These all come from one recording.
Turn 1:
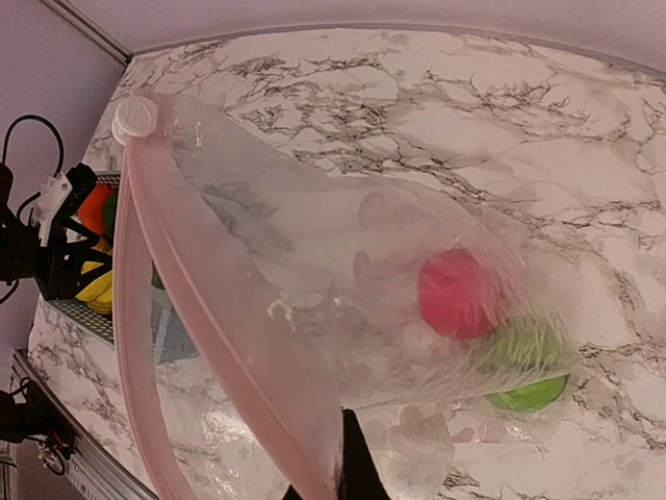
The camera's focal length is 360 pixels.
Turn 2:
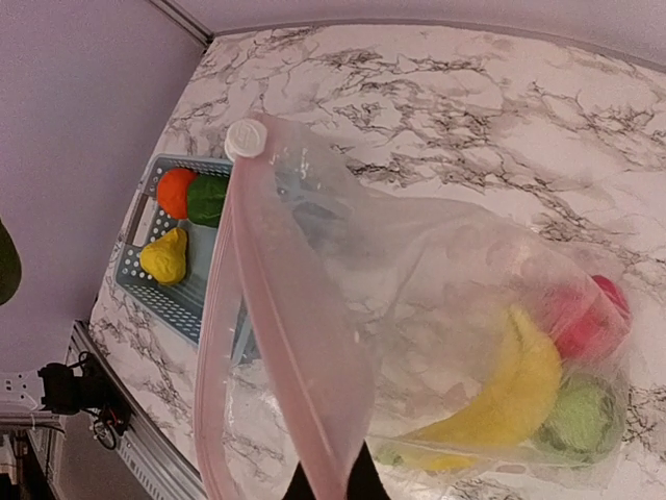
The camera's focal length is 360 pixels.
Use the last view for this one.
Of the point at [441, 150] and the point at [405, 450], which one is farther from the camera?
the point at [441, 150]
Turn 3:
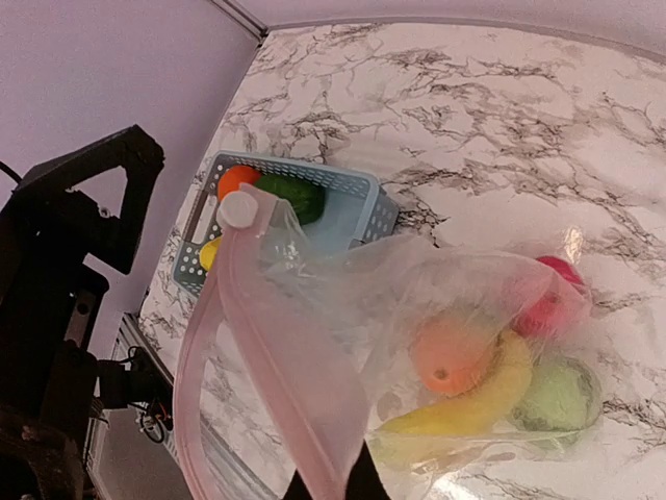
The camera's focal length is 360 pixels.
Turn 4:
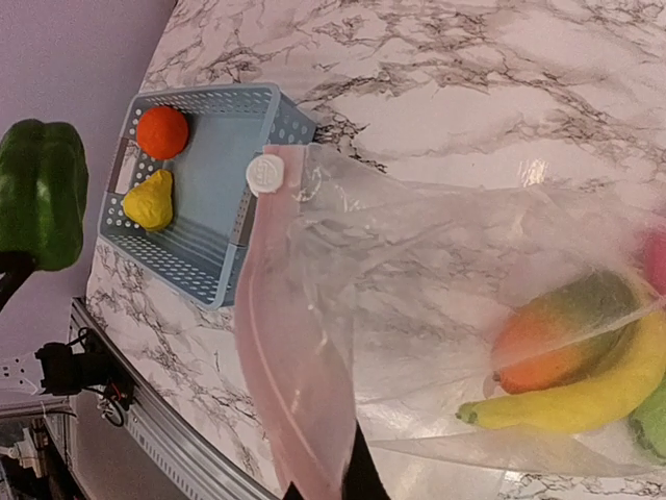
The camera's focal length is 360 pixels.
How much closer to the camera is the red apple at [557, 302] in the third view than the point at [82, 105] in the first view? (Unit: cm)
39.3 cm
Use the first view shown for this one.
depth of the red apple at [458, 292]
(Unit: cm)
around 28.5 cm
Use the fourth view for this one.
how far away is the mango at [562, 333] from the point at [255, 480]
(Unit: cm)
around 37.2 cm
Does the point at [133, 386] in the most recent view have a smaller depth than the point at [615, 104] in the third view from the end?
no
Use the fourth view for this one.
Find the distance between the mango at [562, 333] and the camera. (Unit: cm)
around 22.0 cm
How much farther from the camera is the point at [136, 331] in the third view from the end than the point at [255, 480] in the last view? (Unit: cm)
18.6 cm
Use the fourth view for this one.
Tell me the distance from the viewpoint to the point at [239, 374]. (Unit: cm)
around 39.2 cm
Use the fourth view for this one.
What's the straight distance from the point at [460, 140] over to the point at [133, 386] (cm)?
around 59.2 cm
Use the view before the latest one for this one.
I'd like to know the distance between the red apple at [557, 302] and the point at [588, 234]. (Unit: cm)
around 9.6 cm
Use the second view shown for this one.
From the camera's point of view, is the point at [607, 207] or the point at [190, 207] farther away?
the point at [190, 207]
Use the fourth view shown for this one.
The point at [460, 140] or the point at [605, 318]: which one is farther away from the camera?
the point at [460, 140]
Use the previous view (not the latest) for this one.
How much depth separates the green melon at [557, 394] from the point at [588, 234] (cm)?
around 4.7 cm
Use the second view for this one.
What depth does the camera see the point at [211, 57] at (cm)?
around 64.7 cm
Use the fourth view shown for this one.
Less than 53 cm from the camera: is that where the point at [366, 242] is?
yes
